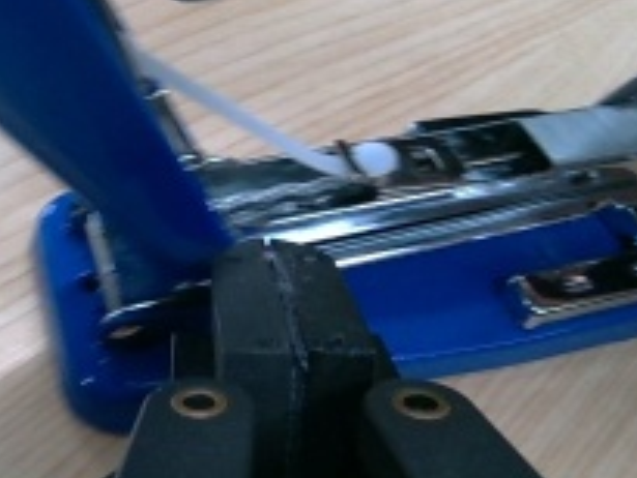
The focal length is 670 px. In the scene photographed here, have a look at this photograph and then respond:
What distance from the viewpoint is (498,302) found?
136mm

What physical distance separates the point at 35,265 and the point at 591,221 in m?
0.116

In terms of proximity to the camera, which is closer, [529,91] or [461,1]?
[529,91]

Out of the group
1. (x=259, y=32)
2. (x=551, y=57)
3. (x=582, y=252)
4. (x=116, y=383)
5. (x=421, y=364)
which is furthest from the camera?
(x=551, y=57)

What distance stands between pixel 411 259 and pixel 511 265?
2.1cm

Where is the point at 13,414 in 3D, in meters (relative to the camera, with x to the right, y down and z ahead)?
(-0.050, 0.029, 0.103)

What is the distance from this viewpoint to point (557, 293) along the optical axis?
0.136 metres

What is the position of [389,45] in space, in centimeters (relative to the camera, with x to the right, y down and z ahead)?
(1.9, -5.6, 20.6)

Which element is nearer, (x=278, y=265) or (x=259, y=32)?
(x=278, y=265)

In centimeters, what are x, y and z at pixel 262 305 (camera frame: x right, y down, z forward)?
(-0.6, 0.7, 6.7)

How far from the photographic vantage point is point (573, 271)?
139mm

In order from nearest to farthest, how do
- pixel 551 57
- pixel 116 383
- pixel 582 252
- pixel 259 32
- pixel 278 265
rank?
pixel 278 265, pixel 116 383, pixel 582 252, pixel 259 32, pixel 551 57

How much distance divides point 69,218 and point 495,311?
8.2 centimetres

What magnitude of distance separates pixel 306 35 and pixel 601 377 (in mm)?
118

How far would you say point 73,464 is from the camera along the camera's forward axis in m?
0.100

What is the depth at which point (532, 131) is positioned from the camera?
0.452ft

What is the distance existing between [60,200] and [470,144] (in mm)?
78

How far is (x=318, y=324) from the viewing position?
0.063m

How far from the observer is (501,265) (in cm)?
14.2

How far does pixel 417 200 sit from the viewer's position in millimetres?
126

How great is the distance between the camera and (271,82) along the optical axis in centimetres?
18.1

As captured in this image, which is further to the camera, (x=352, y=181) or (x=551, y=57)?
(x=551, y=57)

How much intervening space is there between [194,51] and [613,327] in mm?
120
